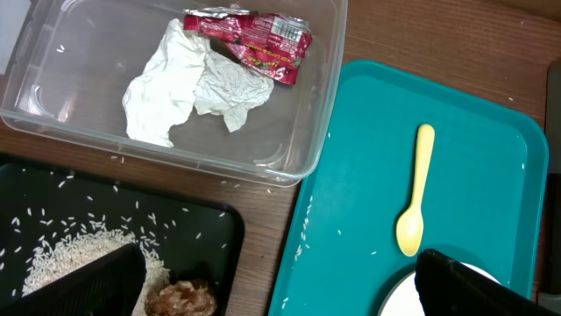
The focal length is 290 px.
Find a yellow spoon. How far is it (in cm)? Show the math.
Location: (409, 227)
Edge pixels: (406, 254), (422, 125)
Size in the image = sqrt((422 - 406)**2 + (254 - 125)**2) = 130 px
Physical size ~ 15.8 cm
Depth = focal length * physical size / size in the image = 290 * 15.8 / 130 = 35.2 cm
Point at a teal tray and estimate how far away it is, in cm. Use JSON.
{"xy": [486, 181], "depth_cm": 36.5}
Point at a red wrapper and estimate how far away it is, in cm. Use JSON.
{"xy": [267, 39], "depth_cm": 31.6}
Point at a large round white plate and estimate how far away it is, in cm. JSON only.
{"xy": [400, 299], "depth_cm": 31.6}
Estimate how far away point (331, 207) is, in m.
0.331
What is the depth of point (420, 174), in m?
0.340
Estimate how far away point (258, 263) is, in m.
0.313
